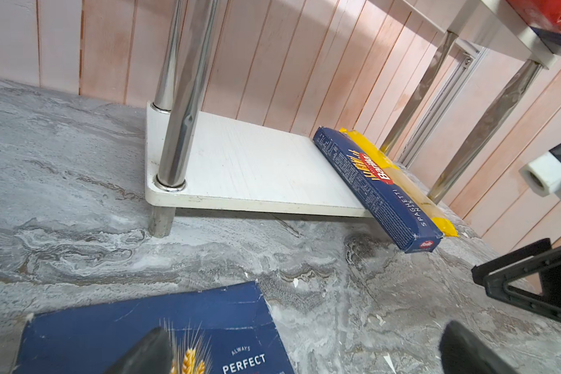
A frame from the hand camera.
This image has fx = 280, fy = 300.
forward gap from the gripper tips along the approach axis to the slim Barilla box at (x=402, y=218) = 24 cm.
lateral correction for the slim Barilla box at (x=402, y=218) = Right: 12 cm.
